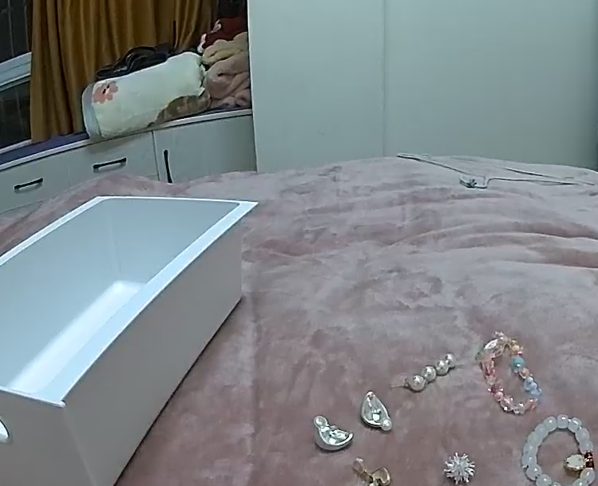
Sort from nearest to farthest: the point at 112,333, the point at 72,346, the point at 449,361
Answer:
1. the point at 112,333
2. the point at 449,361
3. the point at 72,346

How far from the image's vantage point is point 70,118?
2.091m

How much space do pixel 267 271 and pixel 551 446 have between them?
0.349m

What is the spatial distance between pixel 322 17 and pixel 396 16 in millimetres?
219

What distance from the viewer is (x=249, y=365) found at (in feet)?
1.264

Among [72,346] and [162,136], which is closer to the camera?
[72,346]

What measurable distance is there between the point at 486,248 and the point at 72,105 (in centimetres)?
206.3

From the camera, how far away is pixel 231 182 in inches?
35.22

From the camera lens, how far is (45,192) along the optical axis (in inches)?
68.75

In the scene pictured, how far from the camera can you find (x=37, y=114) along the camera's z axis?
6.817 ft

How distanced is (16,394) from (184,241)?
0.288 metres

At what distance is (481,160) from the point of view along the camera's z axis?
0.950m

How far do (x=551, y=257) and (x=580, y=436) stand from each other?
0.307 meters

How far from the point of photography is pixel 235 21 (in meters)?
1.785

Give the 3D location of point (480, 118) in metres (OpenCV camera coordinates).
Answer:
(0.565, -0.434, 1.504)

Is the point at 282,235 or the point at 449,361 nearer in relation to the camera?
the point at 449,361

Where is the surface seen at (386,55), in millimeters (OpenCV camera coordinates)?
(239, -583, 1406)

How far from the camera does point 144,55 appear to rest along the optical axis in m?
1.675

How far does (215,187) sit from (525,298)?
57.8 centimetres

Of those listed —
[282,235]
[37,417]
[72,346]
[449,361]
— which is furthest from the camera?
[282,235]

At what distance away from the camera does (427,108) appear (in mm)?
1475

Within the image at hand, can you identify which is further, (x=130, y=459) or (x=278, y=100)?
(x=278, y=100)

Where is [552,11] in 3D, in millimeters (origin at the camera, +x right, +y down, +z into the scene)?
(790, -854, 1387)
